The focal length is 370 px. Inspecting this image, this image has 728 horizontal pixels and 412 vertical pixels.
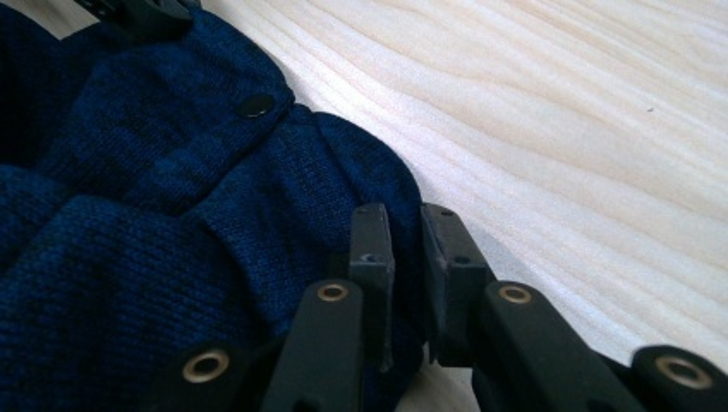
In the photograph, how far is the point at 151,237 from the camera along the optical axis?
79 mm

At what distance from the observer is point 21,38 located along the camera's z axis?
0.115 m

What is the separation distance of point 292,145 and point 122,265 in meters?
0.049

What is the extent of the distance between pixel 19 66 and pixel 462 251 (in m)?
0.138

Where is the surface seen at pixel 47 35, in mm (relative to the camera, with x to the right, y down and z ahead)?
(-106, -57, 124)

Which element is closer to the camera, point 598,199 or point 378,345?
point 378,345

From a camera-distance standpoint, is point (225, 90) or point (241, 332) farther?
point (225, 90)

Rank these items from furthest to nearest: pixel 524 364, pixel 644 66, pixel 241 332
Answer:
1. pixel 644 66
2. pixel 241 332
3. pixel 524 364

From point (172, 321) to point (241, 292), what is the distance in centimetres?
1.5

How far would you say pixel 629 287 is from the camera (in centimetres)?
10.8

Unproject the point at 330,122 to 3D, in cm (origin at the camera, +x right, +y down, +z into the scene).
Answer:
(-1.0, -2.5, 11.1)

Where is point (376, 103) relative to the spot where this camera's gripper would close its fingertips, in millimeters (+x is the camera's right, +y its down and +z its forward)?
(-4, -44, 26)

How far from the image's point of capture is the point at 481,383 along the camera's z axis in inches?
2.66

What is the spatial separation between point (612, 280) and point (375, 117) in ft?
0.301

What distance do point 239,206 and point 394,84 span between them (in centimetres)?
8.0

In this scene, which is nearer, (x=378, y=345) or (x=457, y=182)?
(x=378, y=345)

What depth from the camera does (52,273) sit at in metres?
0.067

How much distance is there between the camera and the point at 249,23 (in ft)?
0.521

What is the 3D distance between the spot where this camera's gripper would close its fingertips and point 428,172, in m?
0.026

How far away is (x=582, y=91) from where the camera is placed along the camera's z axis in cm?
13.3

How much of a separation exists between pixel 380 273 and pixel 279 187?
0.136 feet

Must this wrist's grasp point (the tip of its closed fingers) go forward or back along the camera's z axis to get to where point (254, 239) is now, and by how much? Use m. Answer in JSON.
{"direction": "back", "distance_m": 0.025}

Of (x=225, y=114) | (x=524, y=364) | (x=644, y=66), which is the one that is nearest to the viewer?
(x=524, y=364)

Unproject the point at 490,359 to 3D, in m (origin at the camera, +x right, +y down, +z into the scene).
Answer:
(0.021, 0.026, 0.063)

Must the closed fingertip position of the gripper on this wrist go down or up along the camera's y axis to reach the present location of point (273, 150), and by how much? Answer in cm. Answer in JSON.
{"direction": "up", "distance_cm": 2.2}

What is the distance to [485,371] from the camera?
0.065m

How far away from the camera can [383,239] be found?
7.8 cm
